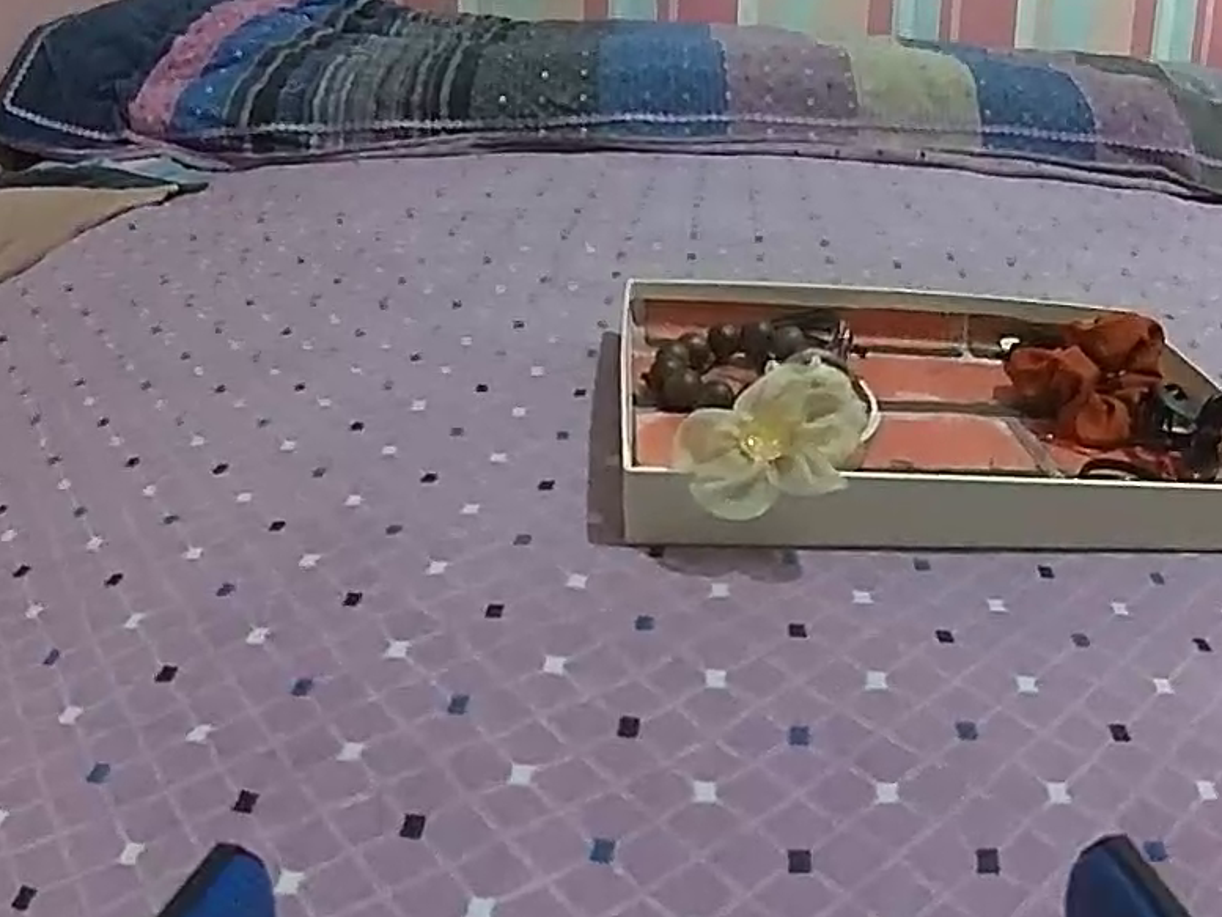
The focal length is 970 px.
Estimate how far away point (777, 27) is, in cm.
161.7
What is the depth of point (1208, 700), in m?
0.303
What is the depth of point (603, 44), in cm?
116.5
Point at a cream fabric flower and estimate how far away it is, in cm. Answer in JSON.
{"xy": [798, 427], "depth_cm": 36.7}
